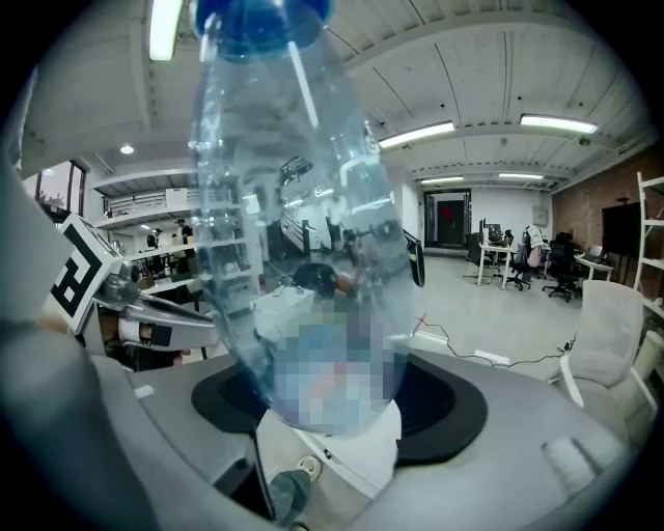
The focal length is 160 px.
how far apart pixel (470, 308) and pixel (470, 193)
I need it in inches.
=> Approximately 204.5 inches.
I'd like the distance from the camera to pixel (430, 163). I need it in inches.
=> 133.0 inches, roughly.
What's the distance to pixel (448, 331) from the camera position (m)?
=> Estimated at 1.341 metres.
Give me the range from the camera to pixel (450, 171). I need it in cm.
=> That's 337.2 centimetres.
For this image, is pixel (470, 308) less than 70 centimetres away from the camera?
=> no
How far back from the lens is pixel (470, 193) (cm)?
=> 419.8 centimetres, roughly.
